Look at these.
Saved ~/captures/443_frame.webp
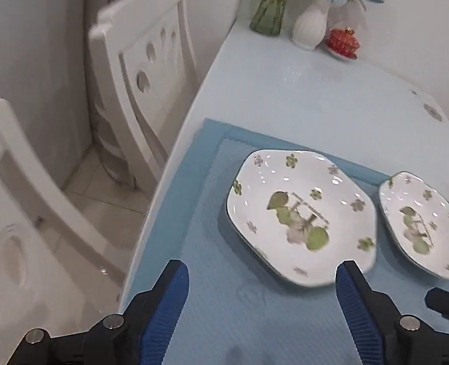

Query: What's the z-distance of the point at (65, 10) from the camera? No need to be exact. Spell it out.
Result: seventy centimetres
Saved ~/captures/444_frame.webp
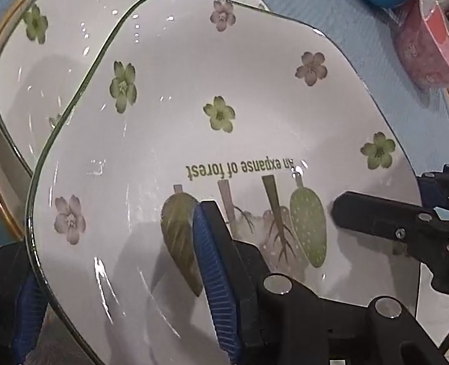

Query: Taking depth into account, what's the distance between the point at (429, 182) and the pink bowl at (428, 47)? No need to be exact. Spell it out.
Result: twenty-eight centimetres
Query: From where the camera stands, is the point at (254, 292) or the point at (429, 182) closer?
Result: the point at (254, 292)
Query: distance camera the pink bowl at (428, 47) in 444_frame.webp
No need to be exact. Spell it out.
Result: forty centimetres
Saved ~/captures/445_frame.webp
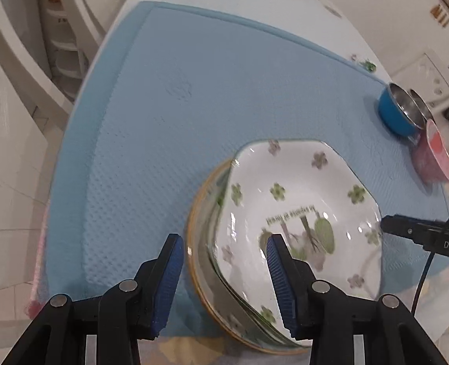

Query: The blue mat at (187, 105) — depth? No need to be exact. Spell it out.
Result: twenty-six centimetres
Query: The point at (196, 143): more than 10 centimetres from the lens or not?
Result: yes
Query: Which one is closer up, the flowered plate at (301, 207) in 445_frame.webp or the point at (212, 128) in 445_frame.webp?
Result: the flowered plate at (301, 207) in 445_frame.webp
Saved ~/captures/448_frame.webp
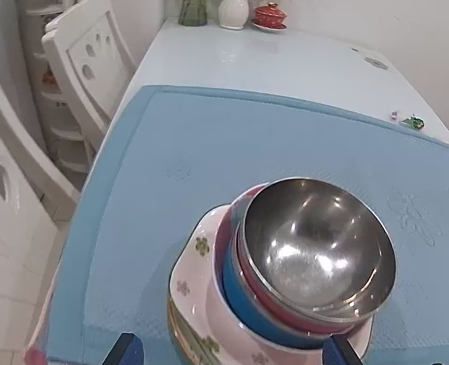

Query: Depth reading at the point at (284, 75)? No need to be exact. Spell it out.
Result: seventy-two centimetres
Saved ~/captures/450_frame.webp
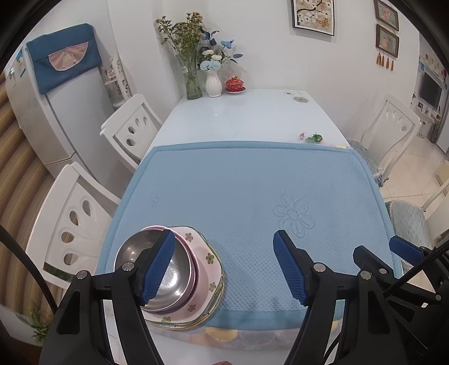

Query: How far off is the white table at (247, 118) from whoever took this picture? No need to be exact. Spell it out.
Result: sixty-seven centimetres
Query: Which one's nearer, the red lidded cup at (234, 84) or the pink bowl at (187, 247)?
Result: the pink bowl
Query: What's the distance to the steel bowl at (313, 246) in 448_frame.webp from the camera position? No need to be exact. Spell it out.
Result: twenty-four centimetres
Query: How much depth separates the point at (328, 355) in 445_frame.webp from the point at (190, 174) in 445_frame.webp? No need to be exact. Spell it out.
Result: eighteen centimetres
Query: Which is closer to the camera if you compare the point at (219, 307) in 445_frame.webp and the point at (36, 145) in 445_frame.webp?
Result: the point at (219, 307) in 445_frame.webp
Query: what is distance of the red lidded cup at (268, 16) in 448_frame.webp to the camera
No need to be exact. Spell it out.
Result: ninety-four centimetres
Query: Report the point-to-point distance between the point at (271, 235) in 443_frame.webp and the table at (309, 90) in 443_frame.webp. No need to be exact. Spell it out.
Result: forty centimetres
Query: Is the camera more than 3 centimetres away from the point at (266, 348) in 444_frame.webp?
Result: yes
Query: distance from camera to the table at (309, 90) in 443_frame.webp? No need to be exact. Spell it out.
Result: fifty-eight centimetres
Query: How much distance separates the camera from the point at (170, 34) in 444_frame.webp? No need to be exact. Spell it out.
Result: fourteen centimetres
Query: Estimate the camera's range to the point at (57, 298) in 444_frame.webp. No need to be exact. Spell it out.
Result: nine centimetres
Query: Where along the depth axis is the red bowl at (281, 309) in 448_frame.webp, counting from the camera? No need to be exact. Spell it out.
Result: eighteen centimetres
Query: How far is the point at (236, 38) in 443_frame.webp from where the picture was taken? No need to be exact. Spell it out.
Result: sixty-eight centimetres
